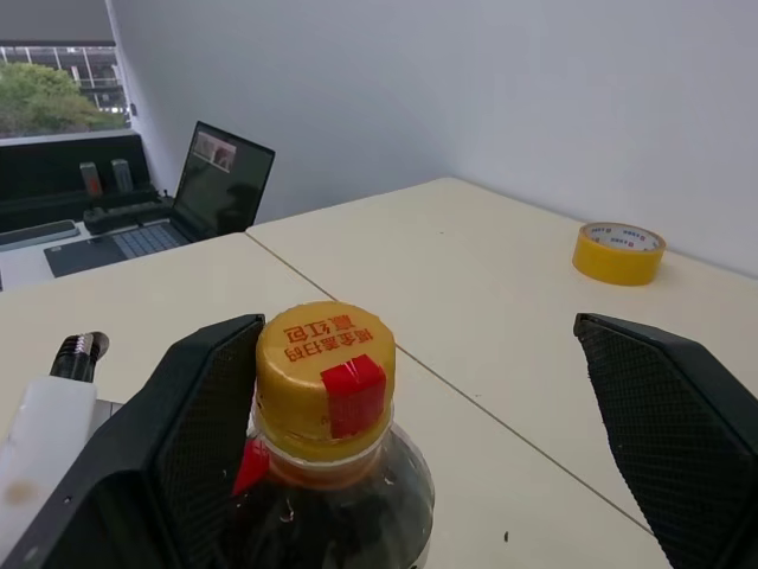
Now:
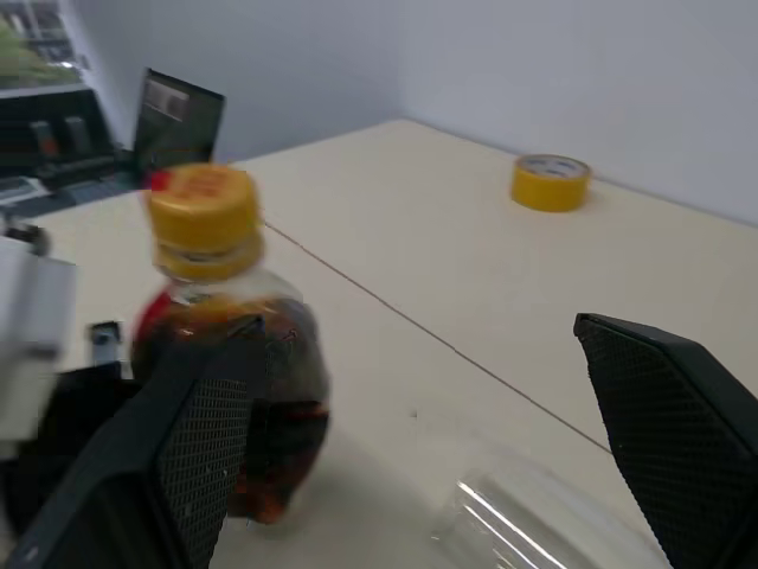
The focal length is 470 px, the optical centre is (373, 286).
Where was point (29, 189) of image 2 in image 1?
[74, 232]
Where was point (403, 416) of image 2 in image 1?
[495, 537]
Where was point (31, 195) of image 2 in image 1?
[76, 238]
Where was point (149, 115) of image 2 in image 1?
[196, 165]
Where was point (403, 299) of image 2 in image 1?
[476, 384]
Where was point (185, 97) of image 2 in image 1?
[233, 150]
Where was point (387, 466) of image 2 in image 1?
out of view
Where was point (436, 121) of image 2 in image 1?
[486, 181]
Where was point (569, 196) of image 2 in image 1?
[641, 269]
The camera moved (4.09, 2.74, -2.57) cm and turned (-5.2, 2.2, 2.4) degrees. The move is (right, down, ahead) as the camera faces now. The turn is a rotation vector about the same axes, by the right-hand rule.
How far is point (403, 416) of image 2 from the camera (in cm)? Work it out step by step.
In image 1: (495, 537)
Lens distortion: small
With the camera's turn undone = (495, 537) rotated by (5.2, -2.2, -2.4) degrees = (480, 478)
Disparity in x = 480 - 403 = 77 px
Pixels from centre = 480 - 373 = 107 px
Depth = (focal length * move right - pixels from centre * move ahead) / disparity = (470 * 4.09 - 107 * (-2.57)) / 77 = (1922.3 - (-274.99)) / 77 = 2197.29 / 77 = 28.5 cm
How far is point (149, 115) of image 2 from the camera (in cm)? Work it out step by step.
In image 1: (196, 165)
Lens distortion: small
With the camera's turn undone = (196, 165) rotated by (5.2, -2.2, -2.4) degrees = (164, 124)
Disparity in x = 164 - 149 = 15 px
Pixels from centre = 164 - 373 = -209 px
Depth = (focal length * move right - pixels from centre * move ahead) / disparity = (470 * 4.09 - (-209) * (-2.57)) / 15 = (1922.3 - 537.13) / 15 = 1385.17 / 15 = 92.3 cm
